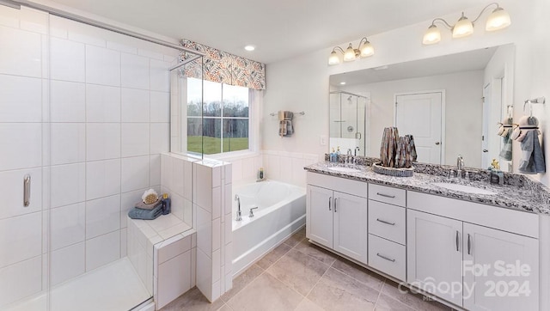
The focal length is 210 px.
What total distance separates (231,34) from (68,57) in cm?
145

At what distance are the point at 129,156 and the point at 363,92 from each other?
261cm

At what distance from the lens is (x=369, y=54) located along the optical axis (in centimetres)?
231

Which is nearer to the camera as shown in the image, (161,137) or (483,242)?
(483,242)

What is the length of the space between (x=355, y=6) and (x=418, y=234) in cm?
191

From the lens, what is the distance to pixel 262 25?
212 centimetres

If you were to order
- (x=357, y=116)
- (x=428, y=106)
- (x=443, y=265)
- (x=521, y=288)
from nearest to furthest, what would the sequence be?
(x=521, y=288)
(x=443, y=265)
(x=428, y=106)
(x=357, y=116)

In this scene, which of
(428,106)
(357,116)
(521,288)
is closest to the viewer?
(521,288)

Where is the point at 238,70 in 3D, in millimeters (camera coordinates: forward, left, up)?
(3033, 518, 1199)

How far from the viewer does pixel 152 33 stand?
2.29m

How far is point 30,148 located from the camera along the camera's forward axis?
5.35ft

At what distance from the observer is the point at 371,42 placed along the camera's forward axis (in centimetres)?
235

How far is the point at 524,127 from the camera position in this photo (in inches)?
55.9

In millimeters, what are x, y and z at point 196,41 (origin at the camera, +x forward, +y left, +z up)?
(2541, 933, 1352)

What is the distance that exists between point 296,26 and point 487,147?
79.8 inches

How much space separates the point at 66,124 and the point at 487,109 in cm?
353

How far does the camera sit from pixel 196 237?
1786 millimetres

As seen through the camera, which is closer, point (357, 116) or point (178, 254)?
point (178, 254)

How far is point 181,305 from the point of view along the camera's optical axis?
1.62 m

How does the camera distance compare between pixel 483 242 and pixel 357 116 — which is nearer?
pixel 483 242

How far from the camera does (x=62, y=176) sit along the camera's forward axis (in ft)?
5.85

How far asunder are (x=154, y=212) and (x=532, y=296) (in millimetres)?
2732

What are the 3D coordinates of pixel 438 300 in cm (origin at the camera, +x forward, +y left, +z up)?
(158, -121, -107)
